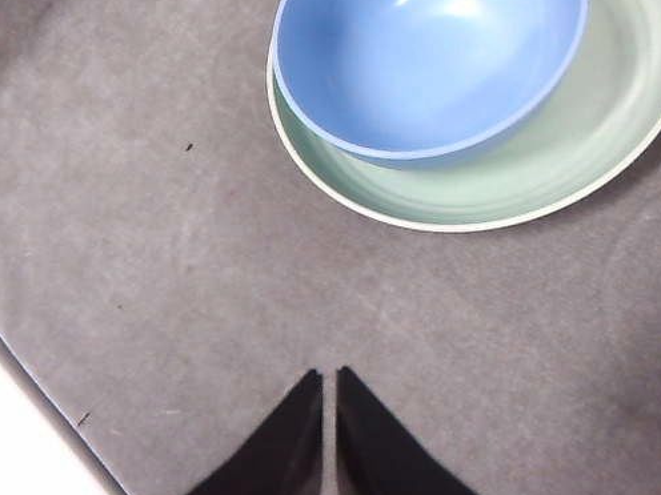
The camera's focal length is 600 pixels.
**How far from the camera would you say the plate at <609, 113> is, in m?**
0.274 metres

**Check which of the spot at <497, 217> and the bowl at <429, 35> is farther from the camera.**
the bowl at <429, 35>

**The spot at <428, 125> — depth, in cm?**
29.9 centimetres

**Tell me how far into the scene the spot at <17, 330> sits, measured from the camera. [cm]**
34.0 centimetres

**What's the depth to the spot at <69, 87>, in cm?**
38.7 centimetres

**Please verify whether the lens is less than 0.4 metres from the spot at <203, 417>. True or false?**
true

